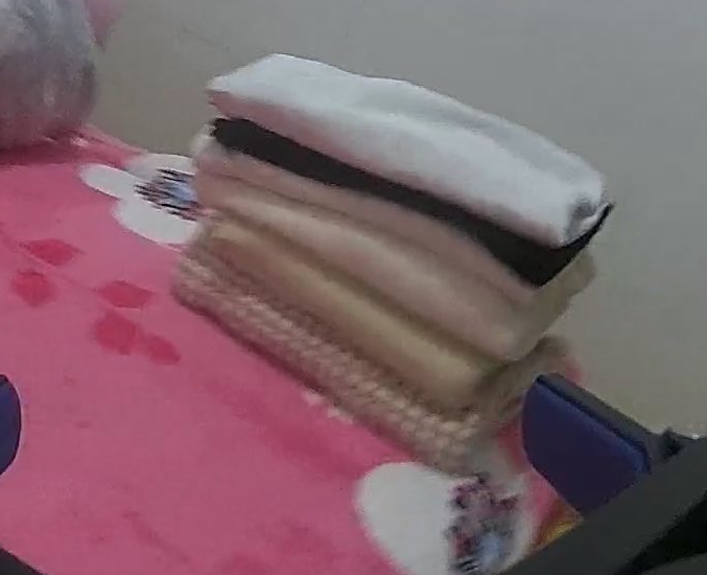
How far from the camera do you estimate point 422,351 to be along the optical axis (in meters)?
0.540

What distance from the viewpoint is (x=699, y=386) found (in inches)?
55.35

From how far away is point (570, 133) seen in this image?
1.393 meters

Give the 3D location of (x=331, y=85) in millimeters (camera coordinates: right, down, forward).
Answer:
(-16, -153, 580)

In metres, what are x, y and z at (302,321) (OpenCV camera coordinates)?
(-0.038, 0.026, 0.586)

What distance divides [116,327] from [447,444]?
0.264m

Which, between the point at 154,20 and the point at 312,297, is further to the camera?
the point at 154,20

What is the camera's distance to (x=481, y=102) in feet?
4.749

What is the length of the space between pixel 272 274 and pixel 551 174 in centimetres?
22.6

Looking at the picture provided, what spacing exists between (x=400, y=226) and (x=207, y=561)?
252 millimetres

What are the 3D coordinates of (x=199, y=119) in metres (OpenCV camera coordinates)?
(-0.347, -0.379, 1.715)

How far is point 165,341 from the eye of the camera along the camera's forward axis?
1.927 ft

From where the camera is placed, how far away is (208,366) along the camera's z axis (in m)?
0.575

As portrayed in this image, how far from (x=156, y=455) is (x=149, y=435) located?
20mm

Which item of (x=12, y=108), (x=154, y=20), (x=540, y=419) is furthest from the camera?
(x=154, y=20)

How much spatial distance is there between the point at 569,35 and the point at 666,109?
8.88 inches

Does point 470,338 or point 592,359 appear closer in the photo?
point 470,338

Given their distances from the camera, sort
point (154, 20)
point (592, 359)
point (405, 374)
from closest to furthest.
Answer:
point (405, 374)
point (592, 359)
point (154, 20)

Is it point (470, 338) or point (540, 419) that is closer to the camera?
point (540, 419)

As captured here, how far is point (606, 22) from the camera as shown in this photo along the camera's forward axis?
1.307 meters

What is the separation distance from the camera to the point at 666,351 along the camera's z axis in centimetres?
141.9

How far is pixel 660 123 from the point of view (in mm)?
1318

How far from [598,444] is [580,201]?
0.417 meters
